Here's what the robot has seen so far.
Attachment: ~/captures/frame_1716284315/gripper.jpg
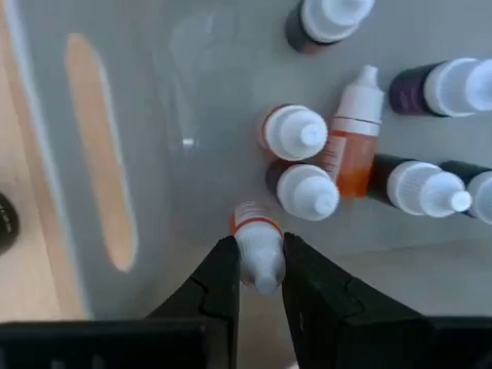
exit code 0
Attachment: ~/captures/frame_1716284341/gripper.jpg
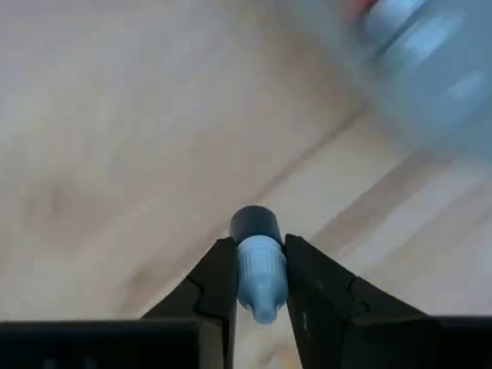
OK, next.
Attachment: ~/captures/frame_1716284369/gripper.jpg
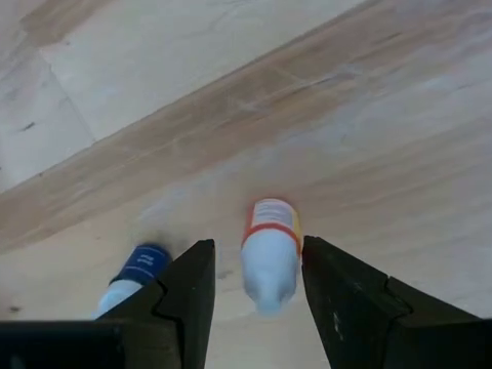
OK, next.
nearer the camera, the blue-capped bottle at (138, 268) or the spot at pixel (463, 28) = The spot at pixel (463, 28)
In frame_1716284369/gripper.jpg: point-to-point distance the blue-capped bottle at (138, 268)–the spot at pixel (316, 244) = 6.6 cm
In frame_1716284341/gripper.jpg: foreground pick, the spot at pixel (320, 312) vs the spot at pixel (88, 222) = The spot at pixel (320, 312)
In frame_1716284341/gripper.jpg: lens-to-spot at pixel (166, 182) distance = 20.2 cm
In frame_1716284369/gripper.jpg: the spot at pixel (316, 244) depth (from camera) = 9.9 cm
